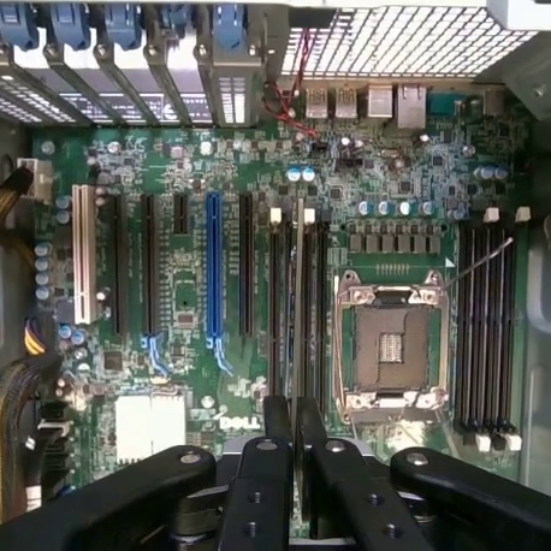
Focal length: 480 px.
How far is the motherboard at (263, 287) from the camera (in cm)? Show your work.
Physical size: about 31.7 cm
Edge pixels: (36, 291), (524, 283)
Size in the image = sqrt((524 - 36)^2 + (291 - 283)^2) = 488 px
Depth = focal length * physical size / size in the image = 480 * 31.7 / 488 = 31.2 cm
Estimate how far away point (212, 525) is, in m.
0.097
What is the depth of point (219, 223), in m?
0.299
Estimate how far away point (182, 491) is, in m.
0.094
